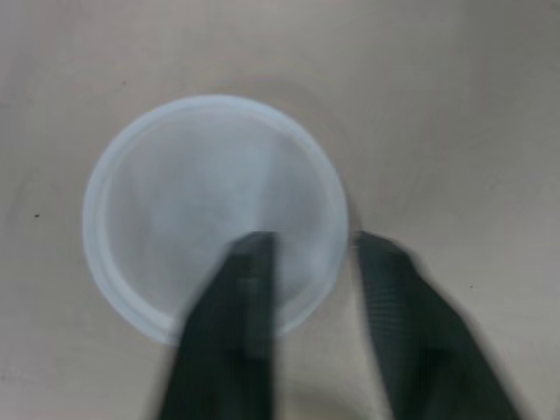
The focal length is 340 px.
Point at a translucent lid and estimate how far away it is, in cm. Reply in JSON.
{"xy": [197, 206], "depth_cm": 10.3}
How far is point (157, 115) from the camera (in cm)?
9.5
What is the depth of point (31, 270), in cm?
9.6
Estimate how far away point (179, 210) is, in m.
0.103
